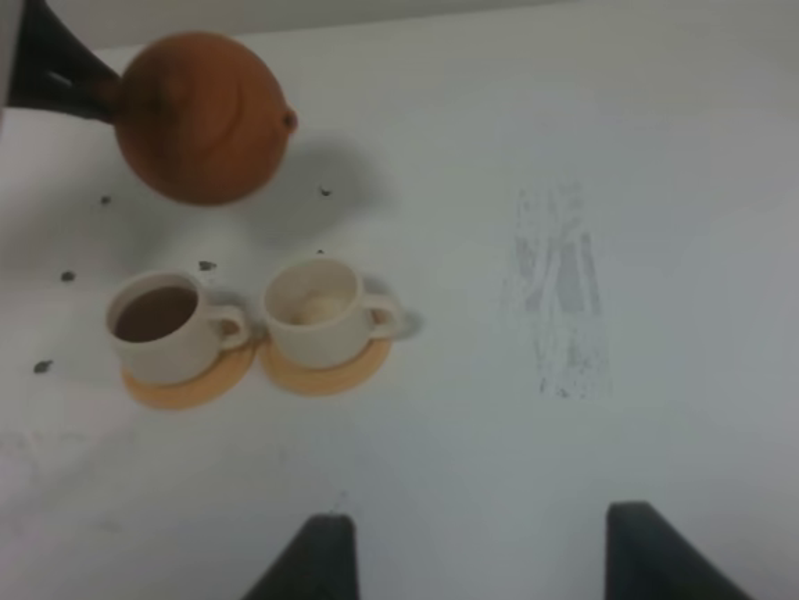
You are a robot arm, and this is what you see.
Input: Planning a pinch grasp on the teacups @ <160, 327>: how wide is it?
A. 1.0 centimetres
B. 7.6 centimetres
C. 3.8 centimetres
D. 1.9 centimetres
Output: C
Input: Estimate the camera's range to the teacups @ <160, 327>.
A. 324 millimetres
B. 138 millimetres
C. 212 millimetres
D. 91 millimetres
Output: A
